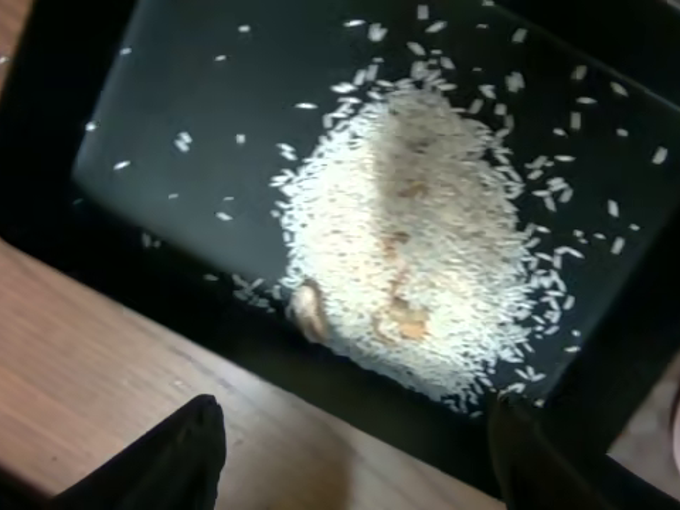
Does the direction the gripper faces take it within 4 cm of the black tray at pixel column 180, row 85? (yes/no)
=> No
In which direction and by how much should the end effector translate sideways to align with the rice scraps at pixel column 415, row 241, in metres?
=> right 0.028
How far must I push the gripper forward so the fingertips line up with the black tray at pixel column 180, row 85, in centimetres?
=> 14.6
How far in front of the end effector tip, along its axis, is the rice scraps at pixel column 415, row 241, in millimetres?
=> 115
